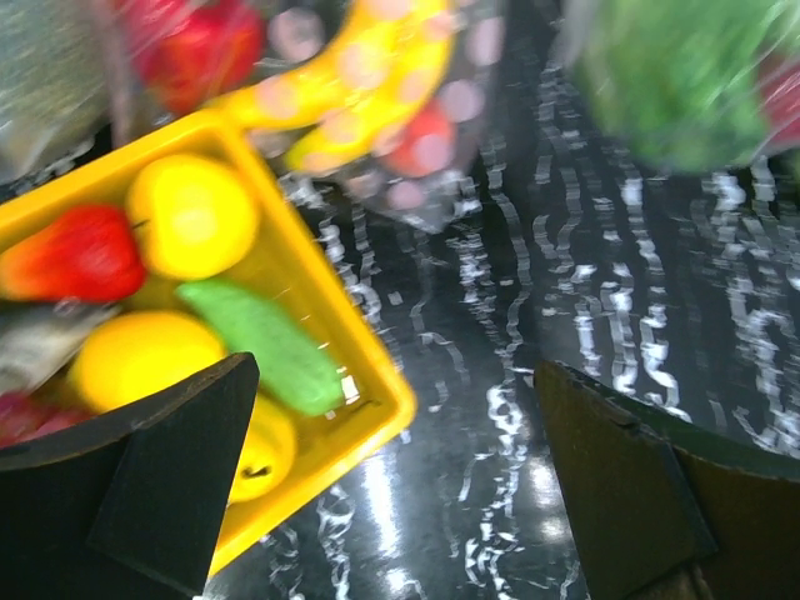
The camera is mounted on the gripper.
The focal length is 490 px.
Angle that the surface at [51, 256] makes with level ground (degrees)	17
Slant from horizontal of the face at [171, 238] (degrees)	21
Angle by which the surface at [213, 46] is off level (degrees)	64
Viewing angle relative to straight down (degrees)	17
